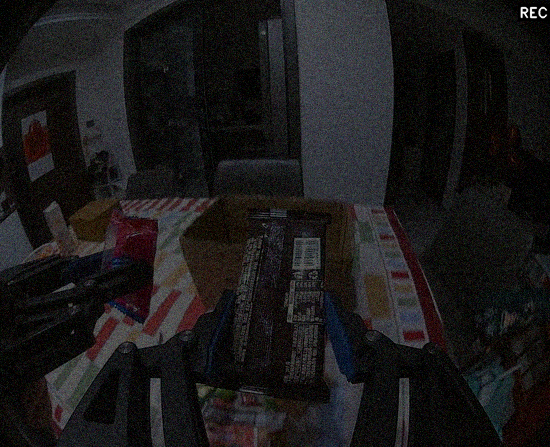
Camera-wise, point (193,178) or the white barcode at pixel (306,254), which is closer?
the white barcode at pixel (306,254)

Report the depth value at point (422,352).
about 2.3 in

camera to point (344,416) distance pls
about 6.9 in

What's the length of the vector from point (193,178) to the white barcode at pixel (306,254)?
about 74.2 in

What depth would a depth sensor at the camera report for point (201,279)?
about 11.9 in

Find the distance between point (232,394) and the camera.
about 8.3 in

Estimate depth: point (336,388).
about 8.4 in

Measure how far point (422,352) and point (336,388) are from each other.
about 8.9 in

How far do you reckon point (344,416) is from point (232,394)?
about 5.8 in

